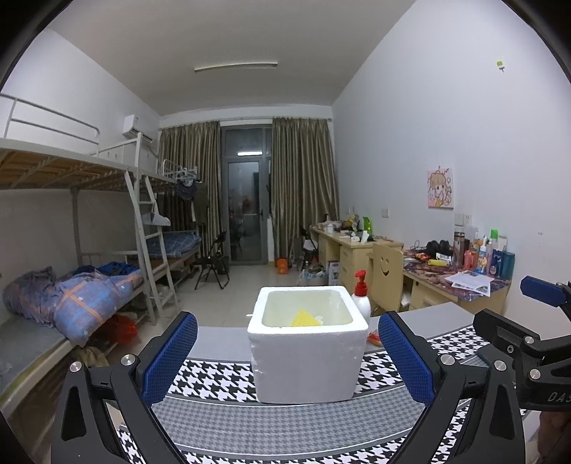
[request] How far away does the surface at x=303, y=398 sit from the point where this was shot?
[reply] The surface at x=303, y=398 sits about 30.8 cm away.
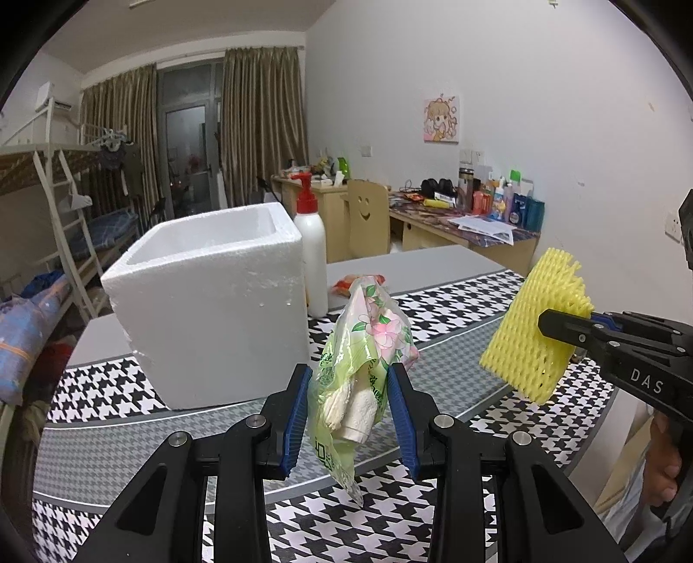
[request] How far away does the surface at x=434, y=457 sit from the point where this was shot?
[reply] The surface at x=434, y=457 sits about 6.6 cm away.
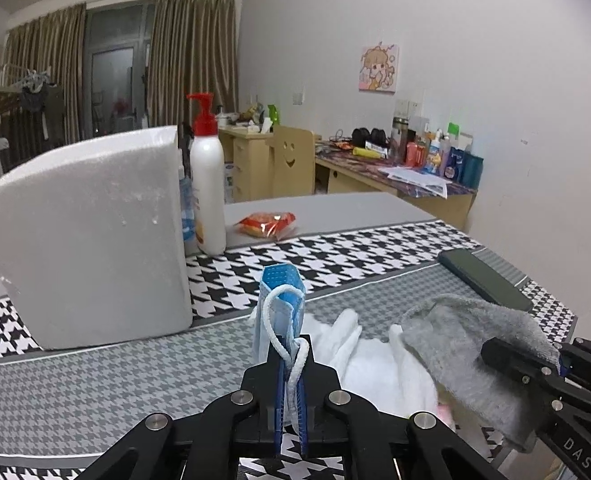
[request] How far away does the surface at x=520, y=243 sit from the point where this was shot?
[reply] The surface at x=520, y=243 sits about 85.1 cm away.
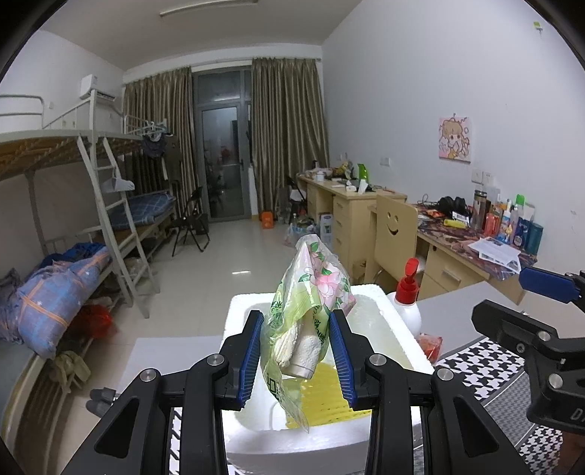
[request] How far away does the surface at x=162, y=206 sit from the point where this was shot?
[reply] The surface at x=162, y=206 sits about 278.0 cm away.
